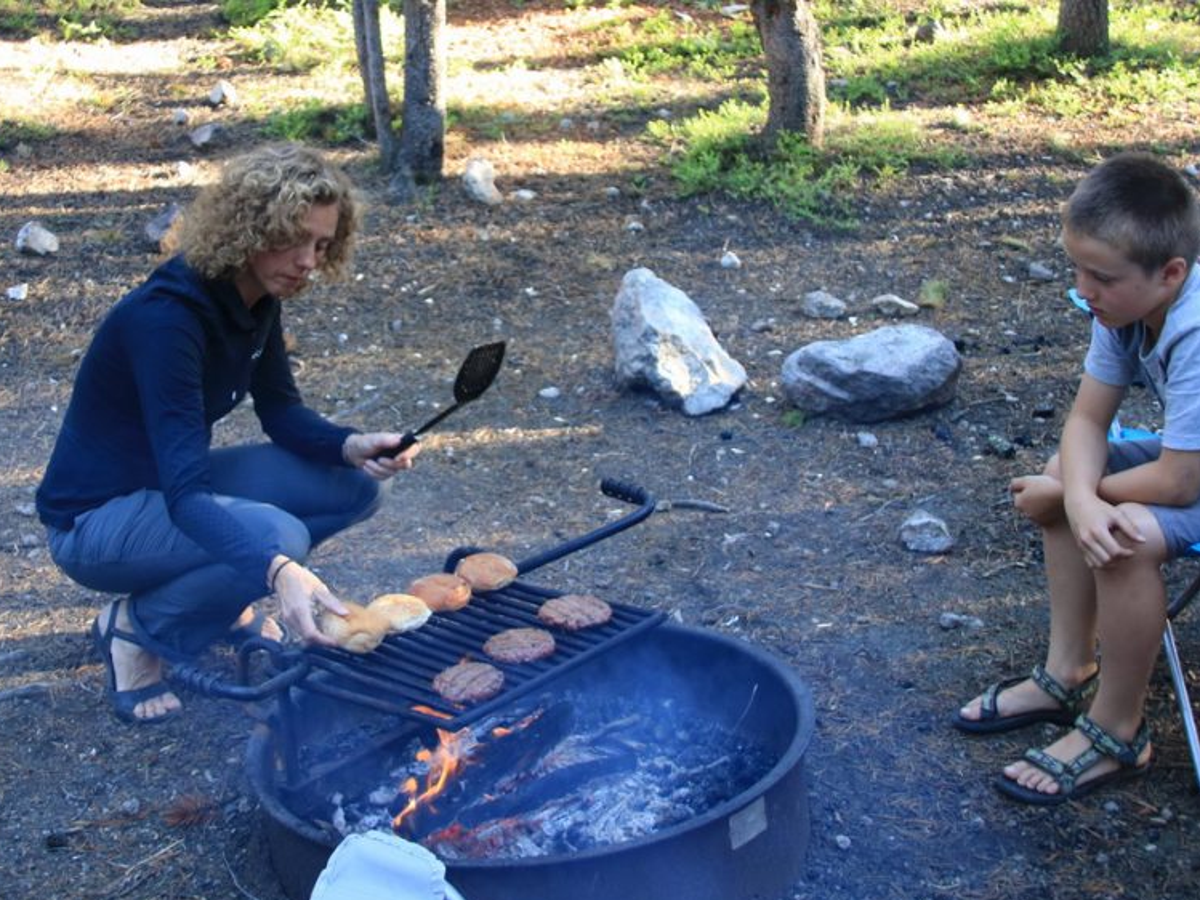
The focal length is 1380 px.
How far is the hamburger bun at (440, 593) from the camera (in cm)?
333.4
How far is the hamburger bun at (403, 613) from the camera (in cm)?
317.6
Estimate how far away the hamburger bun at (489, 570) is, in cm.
345.3
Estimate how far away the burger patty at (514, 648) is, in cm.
307.8
